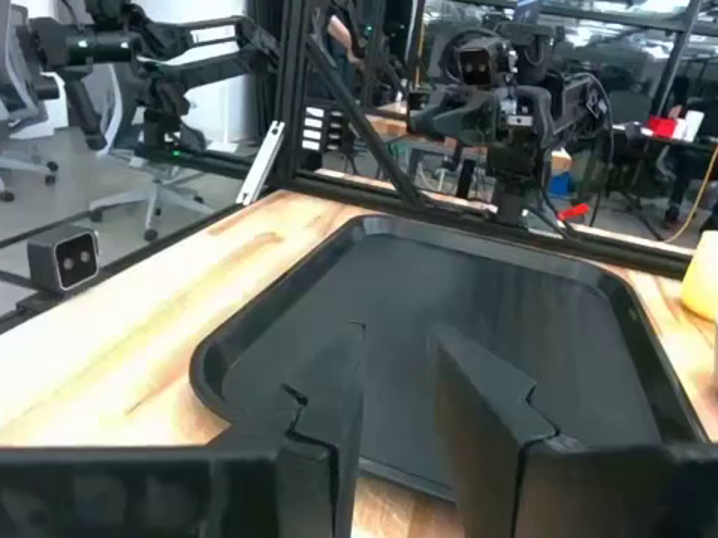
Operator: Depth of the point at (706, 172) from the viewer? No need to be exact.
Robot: Measured from the camera, the point at (706, 172) is 3618 millimetres away.
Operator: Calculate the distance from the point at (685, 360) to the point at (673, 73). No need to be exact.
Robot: The estimated distance from the point at (673, 73) to the point at (685, 360) is 4030 millimetres.
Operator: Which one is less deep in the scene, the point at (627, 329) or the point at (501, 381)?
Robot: Out of the point at (627, 329) and the point at (501, 381), closest to the camera is the point at (501, 381).
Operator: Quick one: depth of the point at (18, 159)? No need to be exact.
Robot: The point at (18, 159) appears at a camera distance of 3051 millimetres.
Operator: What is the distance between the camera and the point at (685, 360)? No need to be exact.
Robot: The depth of the point at (685, 360) is 478 millimetres.
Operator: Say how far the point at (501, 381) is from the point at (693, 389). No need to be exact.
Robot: The 3D distance between the point at (501, 381) and the point at (693, 389) comes to 457 millimetres.
